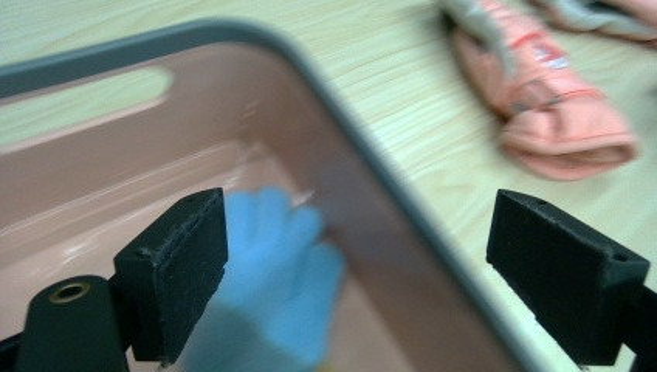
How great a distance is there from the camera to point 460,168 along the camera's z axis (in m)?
0.255

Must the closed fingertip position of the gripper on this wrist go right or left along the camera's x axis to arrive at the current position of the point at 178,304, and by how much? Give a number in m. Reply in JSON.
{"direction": "left", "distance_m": 0.040}

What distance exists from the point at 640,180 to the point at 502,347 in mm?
268

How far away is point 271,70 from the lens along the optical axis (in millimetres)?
172

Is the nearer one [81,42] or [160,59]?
[160,59]

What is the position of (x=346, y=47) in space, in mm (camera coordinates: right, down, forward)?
(15, -123, 296)

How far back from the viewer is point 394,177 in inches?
5.36

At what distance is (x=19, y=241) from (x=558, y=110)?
342mm

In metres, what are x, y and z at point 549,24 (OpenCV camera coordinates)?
(0.245, -0.181, 0.371)

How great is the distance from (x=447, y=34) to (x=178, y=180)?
28.2 cm

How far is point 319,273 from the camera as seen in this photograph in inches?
7.66

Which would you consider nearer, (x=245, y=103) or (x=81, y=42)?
(x=245, y=103)

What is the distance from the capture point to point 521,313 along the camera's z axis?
0.211m

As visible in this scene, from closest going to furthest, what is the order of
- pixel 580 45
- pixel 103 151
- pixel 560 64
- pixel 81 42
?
pixel 103 151 → pixel 81 42 → pixel 560 64 → pixel 580 45

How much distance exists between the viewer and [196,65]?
0.536ft

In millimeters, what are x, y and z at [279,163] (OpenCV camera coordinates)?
(-32, -15, 222)

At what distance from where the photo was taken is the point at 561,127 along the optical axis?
0.760 ft

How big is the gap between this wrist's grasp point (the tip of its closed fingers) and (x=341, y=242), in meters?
0.087

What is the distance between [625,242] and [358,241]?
0.219 m

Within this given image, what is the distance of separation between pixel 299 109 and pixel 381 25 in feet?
0.639

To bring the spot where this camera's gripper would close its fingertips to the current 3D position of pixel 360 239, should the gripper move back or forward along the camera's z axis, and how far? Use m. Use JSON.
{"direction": "forward", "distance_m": 0.063}

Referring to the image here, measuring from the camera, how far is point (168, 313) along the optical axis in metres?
0.063

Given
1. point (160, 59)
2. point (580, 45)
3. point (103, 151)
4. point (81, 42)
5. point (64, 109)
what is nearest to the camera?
point (160, 59)

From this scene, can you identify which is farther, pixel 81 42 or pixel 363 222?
pixel 81 42

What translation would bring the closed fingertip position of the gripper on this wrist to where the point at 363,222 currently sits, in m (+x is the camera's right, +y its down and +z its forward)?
(0.008, 0.010, 0.053)

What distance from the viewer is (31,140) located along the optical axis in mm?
148

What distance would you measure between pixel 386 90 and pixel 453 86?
0.212 ft
